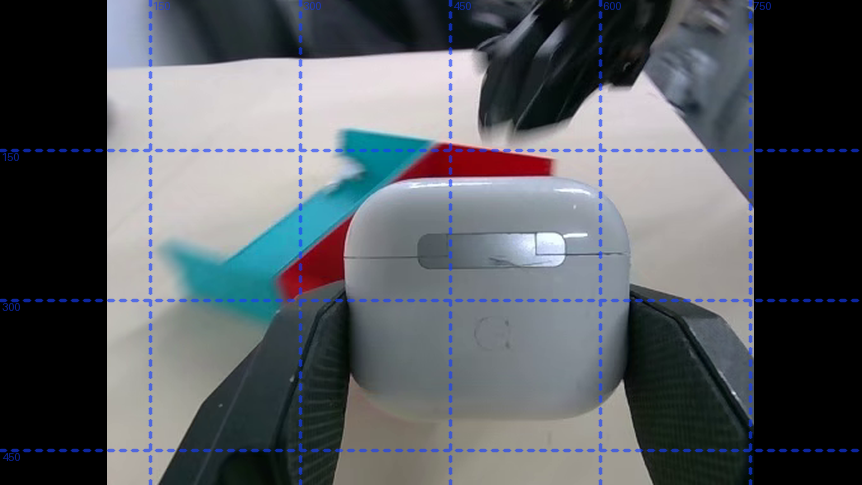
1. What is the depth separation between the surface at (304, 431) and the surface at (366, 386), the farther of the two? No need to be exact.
Around 3 centimetres
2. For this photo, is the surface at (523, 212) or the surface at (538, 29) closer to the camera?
The surface at (523, 212)
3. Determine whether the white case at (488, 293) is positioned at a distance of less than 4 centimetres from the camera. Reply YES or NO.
NO
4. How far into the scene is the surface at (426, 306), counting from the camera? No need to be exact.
Around 9 centimetres
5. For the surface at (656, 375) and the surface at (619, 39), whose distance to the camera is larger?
The surface at (619, 39)
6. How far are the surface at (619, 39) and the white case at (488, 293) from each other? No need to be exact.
Around 16 centimetres
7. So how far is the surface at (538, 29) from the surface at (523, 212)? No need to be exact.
Around 13 centimetres
